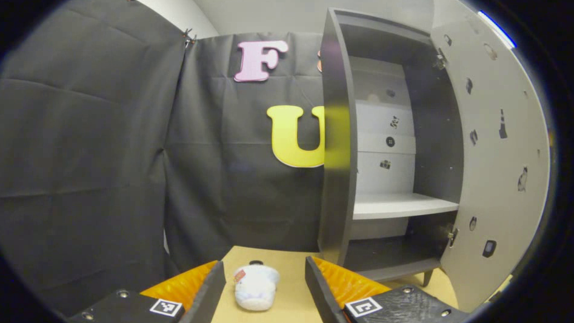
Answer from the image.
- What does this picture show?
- A gripper reaches toward a small white object on a tan surface, with an open grey cabinet and colorful letters on a black backdrop behind it.
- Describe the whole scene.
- A wide-angle view looks past two gripper fingers with orange parts toward a small whitish object on a light tan surface. Behind it, black fabric covers the wall, with a pink letter F and a yellow letter U on it. On the right, a grey cabinet stands open, showing a pale interior with dark stickers and a white shelf.
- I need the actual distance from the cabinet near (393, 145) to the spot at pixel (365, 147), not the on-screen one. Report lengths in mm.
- 118 mm
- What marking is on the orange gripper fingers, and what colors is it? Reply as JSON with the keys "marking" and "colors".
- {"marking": "square printed tag", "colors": ["black", "white"]}
